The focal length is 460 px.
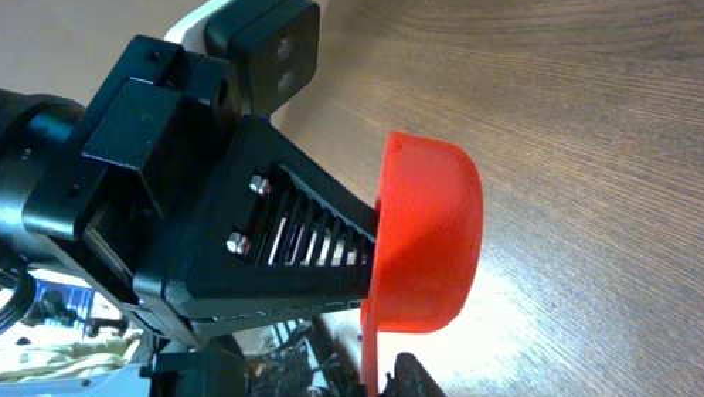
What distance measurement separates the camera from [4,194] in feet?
0.430

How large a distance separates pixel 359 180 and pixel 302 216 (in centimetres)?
36.3

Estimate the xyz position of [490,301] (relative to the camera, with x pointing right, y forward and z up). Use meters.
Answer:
(0.092, 0.302, -0.068)

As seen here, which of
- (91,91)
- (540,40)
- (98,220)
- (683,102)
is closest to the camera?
(98,220)

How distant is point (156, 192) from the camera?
0.122 meters

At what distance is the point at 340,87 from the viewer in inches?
25.33

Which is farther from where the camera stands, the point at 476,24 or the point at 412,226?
the point at 476,24

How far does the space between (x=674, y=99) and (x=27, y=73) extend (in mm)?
826

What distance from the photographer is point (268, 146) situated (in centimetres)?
15.1

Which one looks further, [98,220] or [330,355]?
[330,355]

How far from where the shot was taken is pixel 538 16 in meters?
0.335

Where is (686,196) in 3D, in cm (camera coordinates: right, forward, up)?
(15.8, 21.4, 0.1)

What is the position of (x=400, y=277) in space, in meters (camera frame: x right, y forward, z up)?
(0.013, 0.121, -0.021)

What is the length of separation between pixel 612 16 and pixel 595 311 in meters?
0.177

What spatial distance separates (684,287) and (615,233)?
0.141ft

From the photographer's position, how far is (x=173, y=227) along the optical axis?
0.131m

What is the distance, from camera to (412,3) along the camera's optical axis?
51.8cm

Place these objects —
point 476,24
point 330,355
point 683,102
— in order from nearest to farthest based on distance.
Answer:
1. point 683,102
2. point 476,24
3. point 330,355

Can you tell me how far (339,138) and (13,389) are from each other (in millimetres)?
418

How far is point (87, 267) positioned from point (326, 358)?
0.352 metres

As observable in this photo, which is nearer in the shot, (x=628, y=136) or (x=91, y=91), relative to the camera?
(x=628, y=136)

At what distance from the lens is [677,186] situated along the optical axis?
0.219m

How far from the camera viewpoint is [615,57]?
26.9cm
